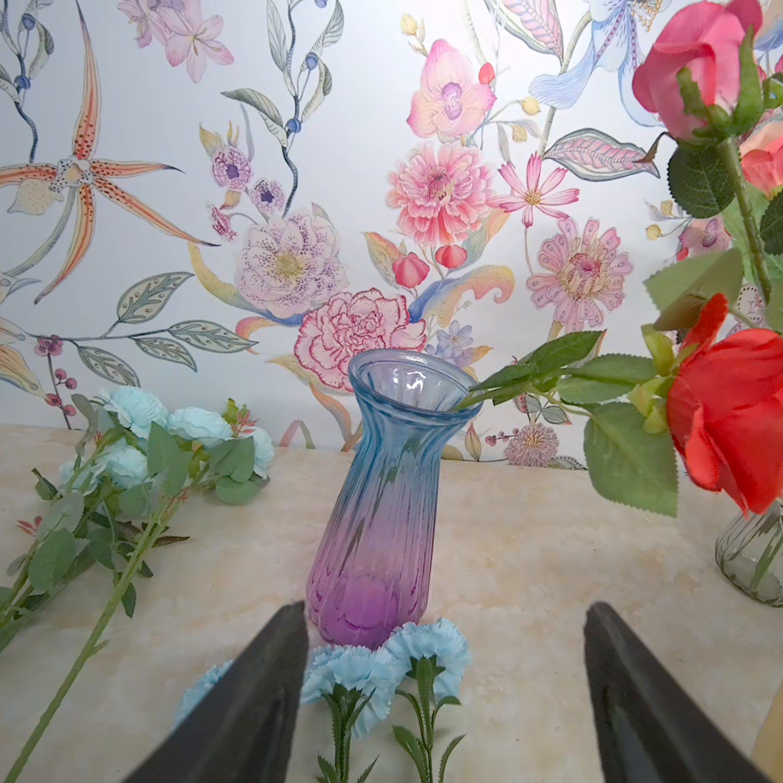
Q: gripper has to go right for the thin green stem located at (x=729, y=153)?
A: Yes.
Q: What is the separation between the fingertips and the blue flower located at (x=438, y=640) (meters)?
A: 0.264 m.
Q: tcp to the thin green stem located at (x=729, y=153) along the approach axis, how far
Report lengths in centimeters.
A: 17.5 cm.
